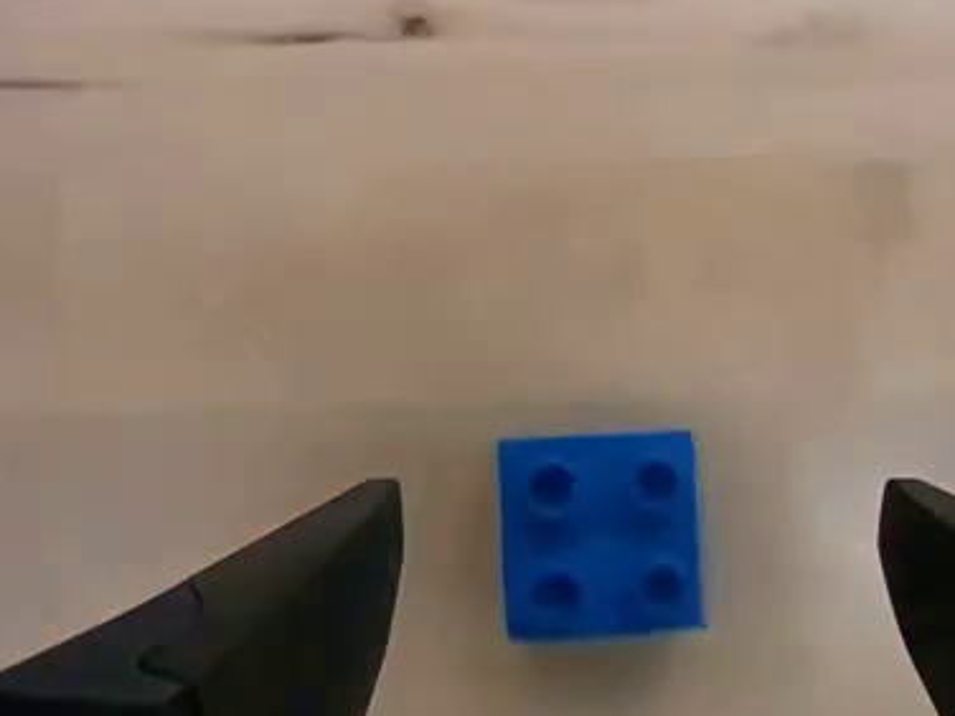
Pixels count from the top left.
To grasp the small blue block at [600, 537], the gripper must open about 3.0 centimetres.
